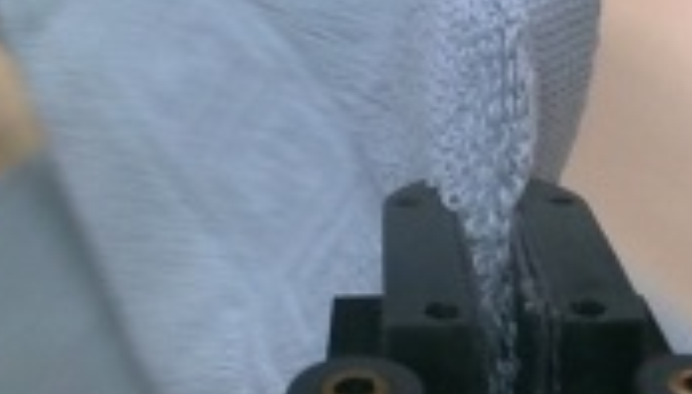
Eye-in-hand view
Operator: In this photo, does the point at 57,17 lie less than 0.36 m from the point the shot was taken from?
Robot: yep
Operator: Give me the range from the camera to the point at 407,264.
Robot: 0.088 m
Operator: In this picture, how far from the camera is the point at 507,37?
Robot: 0.118 m
Operator: The point at 391,372 — depth?
Robot: 0.073 m
